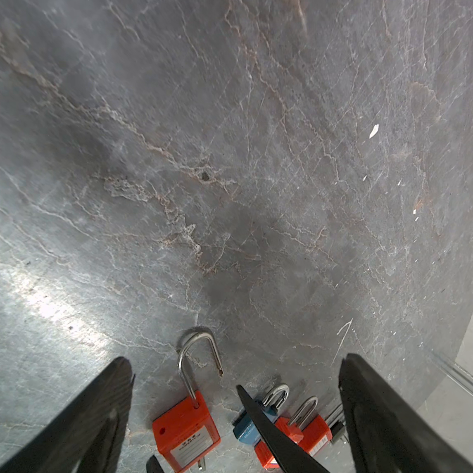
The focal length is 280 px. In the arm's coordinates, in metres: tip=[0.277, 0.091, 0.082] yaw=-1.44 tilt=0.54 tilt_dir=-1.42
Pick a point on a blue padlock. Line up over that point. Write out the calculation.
Blue padlock: at (244, 429)
Where the gripper would land: (162, 260)
Gap right in the image ≈ 0.053 m
Gap up in the image ≈ -0.195 m
Image right, in the arm's axes = (cos(yaw), sin(yaw)) = (cos(-1.44), sin(-1.44)) = (0.130, -0.991)
Image up, in the arm's axes = (-sin(yaw), cos(yaw)) = (0.991, 0.130)
Move = gap right × image right + gap up × image up = 0.053 × (0.130, -0.991) + (-0.195) × (0.991, 0.130) = (-0.186, -0.078) m
Goal = tip + move = (0.277, 0.091) + (-0.186, -0.078) = (0.091, 0.013) m
Length of the move = √((-0.186)² + (-0.078)²) = 0.202 m
Already lined up (within 0.02 m)? 0.202 ≥ 0.02, so no
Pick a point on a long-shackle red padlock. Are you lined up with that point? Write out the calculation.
Long-shackle red padlock: at (184, 429)
Where the gripper would land: (162, 260)
Gap right in the image ≈ -0.004 m
Gap up in the image ≈ -0.125 m
Image right, in the arm's axes = (cos(yaw), sin(yaw)) = (cos(-1.44), sin(-1.44)) = (0.130, -0.991)
Image up, in the arm's axes = (-sin(yaw), cos(yaw)) = (0.991, 0.130)
Move = gap right × image right + gap up × image up = -0.004 × (0.130, -0.991) + (-0.125) × (0.991, 0.130) = (-0.124, -0.012) m
Goal = tip + move = (0.277, 0.091) + (-0.124, -0.012) = (0.153, 0.079) m
Length of the move = √((-0.124)² + (-0.012)²) = 0.125 m
Lined up (within 0.02 m)? 0.125 ≥ 0.02, so no
